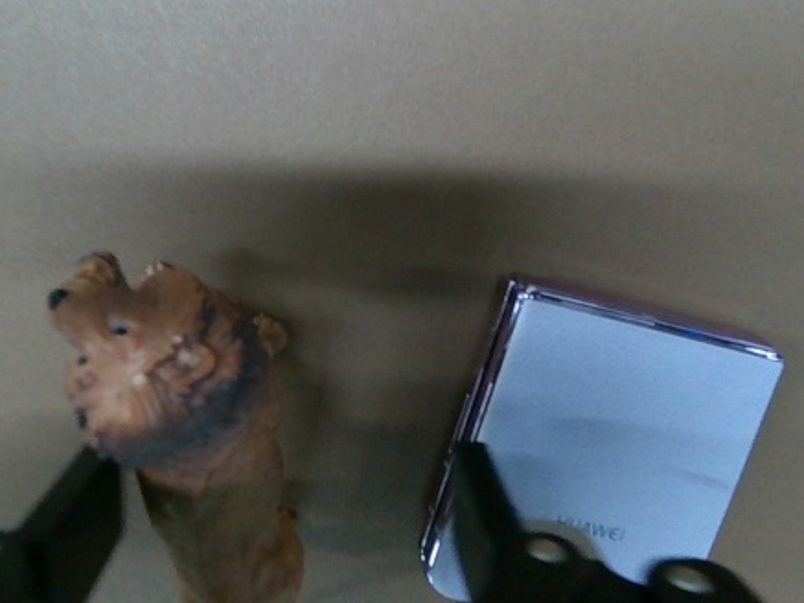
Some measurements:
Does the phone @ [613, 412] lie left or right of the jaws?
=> Right!
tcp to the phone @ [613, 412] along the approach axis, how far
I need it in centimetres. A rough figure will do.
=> Approximately 2 cm.
